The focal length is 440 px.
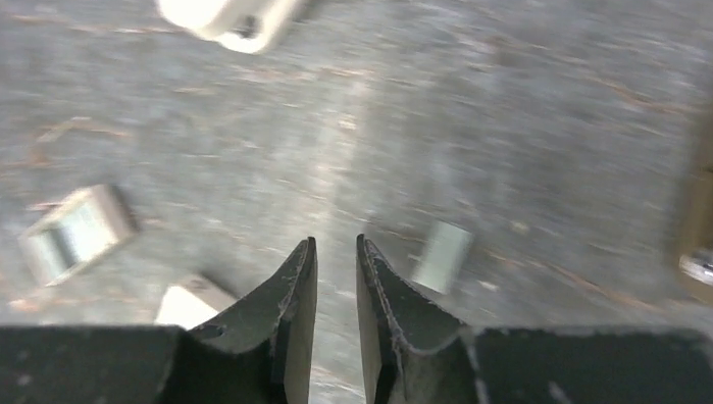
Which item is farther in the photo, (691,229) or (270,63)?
(270,63)

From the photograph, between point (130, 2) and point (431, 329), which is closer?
point (431, 329)

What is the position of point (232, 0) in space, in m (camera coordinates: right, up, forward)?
(-0.040, 0.064, 0.138)

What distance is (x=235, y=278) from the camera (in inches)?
7.76

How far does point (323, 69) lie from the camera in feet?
0.551

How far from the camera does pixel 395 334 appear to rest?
2.86 inches

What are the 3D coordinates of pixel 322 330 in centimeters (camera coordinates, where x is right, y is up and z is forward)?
(-1.4, -5.4, 18.6)

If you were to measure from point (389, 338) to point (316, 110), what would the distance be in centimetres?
11.8

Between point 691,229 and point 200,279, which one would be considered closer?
point 691,229

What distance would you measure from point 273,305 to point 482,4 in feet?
0.392

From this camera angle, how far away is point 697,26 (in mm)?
129

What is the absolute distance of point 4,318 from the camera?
0.259 meters

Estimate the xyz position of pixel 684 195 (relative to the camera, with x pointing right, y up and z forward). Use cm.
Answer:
(9.9, 0.2, 13.6)

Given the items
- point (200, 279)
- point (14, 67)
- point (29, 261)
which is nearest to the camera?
point (200, 279)

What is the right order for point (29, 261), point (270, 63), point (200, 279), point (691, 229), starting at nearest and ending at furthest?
point (691, 229) < point (270, 63) < point (200, 279) < point (29, 261)

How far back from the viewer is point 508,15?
145 millimetres

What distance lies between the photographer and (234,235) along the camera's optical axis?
194mm

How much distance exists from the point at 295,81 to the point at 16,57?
16.4cm

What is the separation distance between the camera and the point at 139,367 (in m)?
0.032

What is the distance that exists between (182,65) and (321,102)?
69 millimetres

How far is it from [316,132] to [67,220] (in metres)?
0.145

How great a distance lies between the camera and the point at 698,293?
13.7cm

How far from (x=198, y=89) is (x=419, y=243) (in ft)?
0.375
